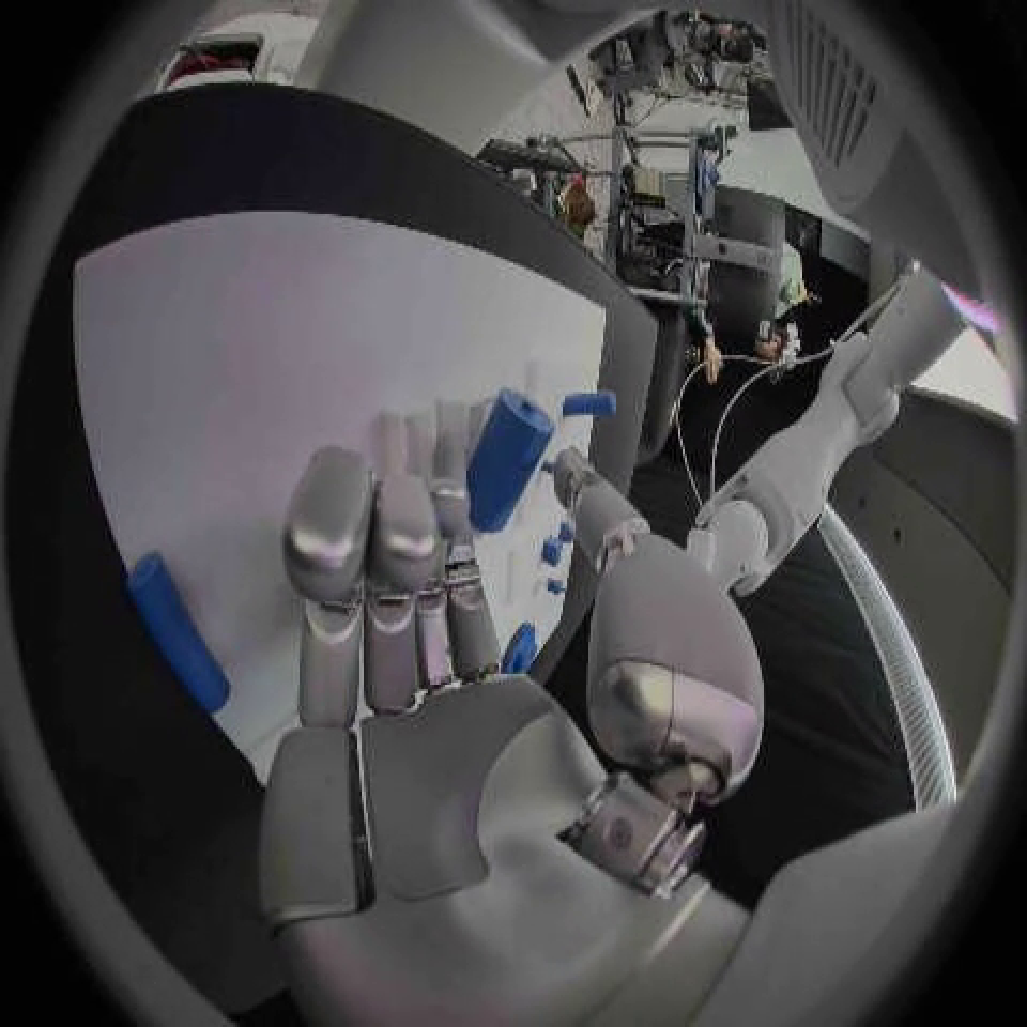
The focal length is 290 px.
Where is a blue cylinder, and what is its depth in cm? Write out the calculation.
Location: (514, 437)
Endpoints: (474, 451), (531, 477)
Size in pixels = √((531 − 474)² + (477 − 451)²) = 63 px
Real size ≈ 3.2 cm
Distance = focal length × real size / size in pixels = 290 × 3.2 / 63 = 14.7 cm
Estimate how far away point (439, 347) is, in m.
0.13
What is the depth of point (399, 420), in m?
0.12
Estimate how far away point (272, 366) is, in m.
0.07
